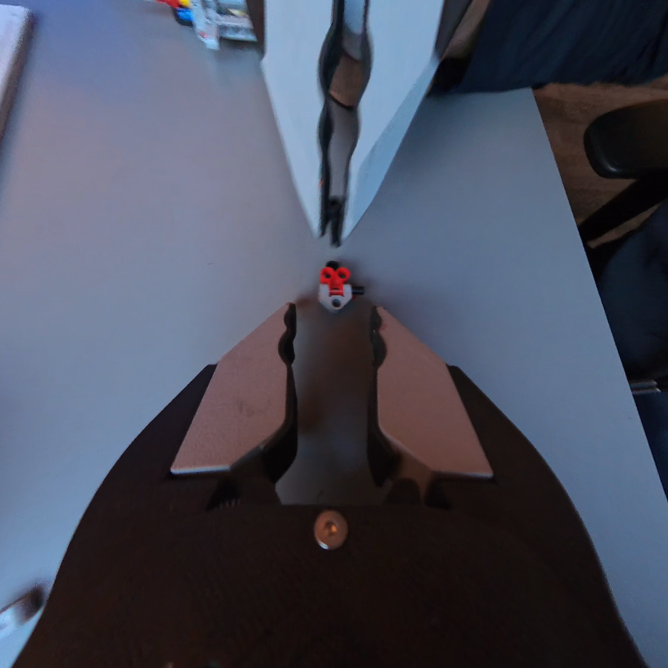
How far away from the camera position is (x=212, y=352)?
146 mm

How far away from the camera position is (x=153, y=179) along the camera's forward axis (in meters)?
0.17

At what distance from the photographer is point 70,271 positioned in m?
0.15

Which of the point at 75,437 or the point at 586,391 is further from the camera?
the point at 586,391

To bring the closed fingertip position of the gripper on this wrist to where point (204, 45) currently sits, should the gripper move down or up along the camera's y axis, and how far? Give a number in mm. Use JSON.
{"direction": "up", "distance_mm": 188}

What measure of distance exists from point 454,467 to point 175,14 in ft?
1.00

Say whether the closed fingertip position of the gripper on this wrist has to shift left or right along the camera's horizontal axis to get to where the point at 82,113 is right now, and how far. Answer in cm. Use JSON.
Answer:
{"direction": "left", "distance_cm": 15.2}

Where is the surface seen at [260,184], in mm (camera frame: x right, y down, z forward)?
(-46, -94, 176)

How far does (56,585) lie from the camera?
0.154ft

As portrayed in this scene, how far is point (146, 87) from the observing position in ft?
0.60

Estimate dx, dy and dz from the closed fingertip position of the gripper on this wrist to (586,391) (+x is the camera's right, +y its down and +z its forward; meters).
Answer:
(0.152, 0.050, 0.016)

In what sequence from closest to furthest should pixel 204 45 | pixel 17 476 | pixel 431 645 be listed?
pixel 431 645 → pixel 17 476 → pixel 204 45

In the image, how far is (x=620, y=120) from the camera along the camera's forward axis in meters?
0.28

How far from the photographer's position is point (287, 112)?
0.10 metres

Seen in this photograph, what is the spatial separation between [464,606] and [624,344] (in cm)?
25.8

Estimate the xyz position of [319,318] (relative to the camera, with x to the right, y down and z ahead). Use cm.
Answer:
(-0.8, -0.9, 15.8)

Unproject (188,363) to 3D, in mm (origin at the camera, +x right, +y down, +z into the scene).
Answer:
(-74, 15, 143)

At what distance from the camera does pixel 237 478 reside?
0.207ft

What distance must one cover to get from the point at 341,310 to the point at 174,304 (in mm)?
90

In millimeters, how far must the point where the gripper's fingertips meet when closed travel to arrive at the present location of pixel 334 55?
102

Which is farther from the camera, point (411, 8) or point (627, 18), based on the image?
point (627, 18)

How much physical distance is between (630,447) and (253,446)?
21.7cm

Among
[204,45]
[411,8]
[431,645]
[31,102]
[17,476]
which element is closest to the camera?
[431,645]

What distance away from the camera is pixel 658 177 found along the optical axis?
289 millimetres

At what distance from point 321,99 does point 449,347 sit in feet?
0.44

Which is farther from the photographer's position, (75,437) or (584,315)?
(584,315)

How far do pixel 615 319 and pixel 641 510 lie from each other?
132 millimetres
